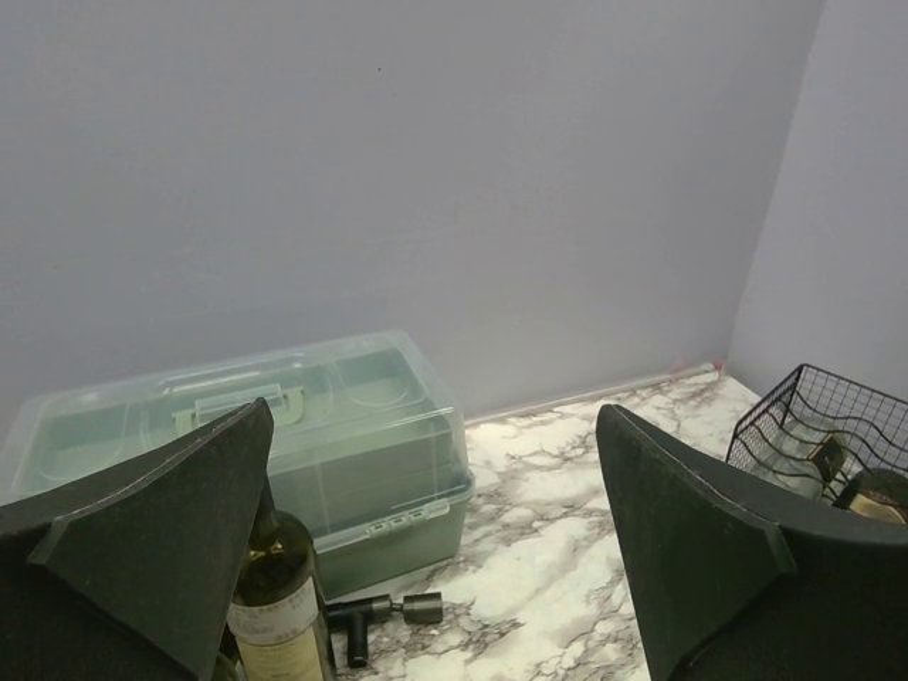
Input: Coming at the wine bottle seen at [275, 616] from the side opposite the gripper: is that from the left or right in the image?
Output: left
Input: Relative to the wine bottle seen at [275, 616], is a rightward gripper move in the camera view a move toward or away from it?
Output: away from
